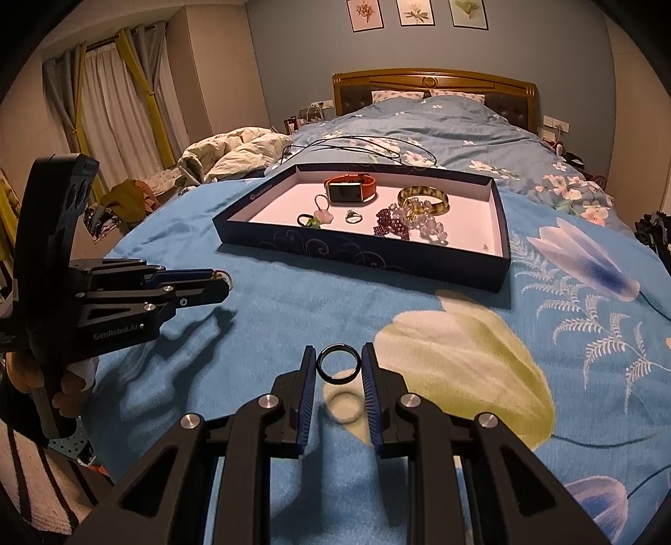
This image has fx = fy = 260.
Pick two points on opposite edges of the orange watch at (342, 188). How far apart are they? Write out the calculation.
Actual size ≈ 6.3 cm
Endpoints: (325, 190), (376, 187)
Size in pixels = √((376 − 325)² + (190 − 187)²) = 51 px
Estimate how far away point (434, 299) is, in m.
0.176
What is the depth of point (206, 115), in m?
1.794
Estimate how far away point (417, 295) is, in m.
0.182
